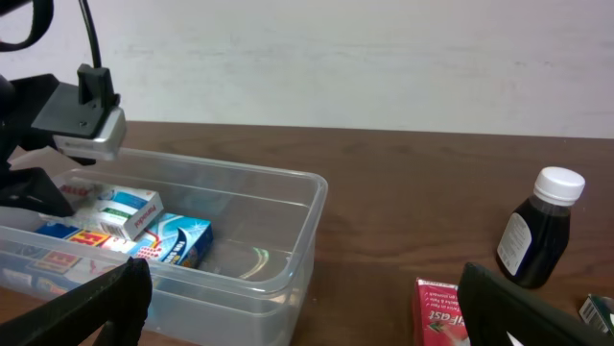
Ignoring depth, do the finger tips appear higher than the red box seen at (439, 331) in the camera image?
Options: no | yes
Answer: yes
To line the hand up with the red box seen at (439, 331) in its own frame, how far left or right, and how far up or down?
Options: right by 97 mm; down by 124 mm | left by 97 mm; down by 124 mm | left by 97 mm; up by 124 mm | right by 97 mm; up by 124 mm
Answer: right by 97 mm; down by 124 mm
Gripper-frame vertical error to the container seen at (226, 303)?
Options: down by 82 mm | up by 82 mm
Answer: down by 82 mm
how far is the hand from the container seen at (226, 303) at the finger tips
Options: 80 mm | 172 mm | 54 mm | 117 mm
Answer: 117 mm
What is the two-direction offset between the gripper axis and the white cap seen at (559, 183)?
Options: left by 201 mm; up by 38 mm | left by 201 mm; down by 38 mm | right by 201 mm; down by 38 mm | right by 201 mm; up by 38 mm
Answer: right by 201 mm; down by 38 mm
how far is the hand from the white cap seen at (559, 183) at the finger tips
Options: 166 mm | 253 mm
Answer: 253 mm
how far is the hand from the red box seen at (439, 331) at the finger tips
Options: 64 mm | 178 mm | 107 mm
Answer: 178 mm
